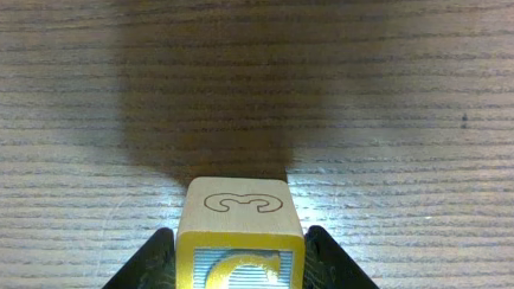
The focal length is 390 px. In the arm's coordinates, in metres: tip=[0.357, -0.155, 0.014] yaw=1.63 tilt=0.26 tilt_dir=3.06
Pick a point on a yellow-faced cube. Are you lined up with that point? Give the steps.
Yellow-faced cube: pixel (239, 242)
Where the gripper would land: (230, 250)
Gap right in the picture ≈ 0.002 m
Gap up in the picture ≈ 0.007 m
Picture right, in the arm's axes = (cos(yaw), sin(yaw)) = (cos(1.63), sin(1.63)) = (-0.059, 0.998)
Picture up, in the arm's axes = (-sin(yaw), cos(yaw)) = (-0.998, -0.059)
Move = gap right × picture right + gap up × picture up = 0.002 × (-0.059, 0.998) + 0.007 × (-0.998, -0.059) = (-0.007, 0.002) m
Goal = tip + move = (0.357, -0.155) + (-0.007, 0.002) = (0.350, -0.153) m
Length of the move = √((-0.007)² + 0.002²) = 0.007 m
Lined up (within 0.02 m)? 0.007 < 0.02, so yes
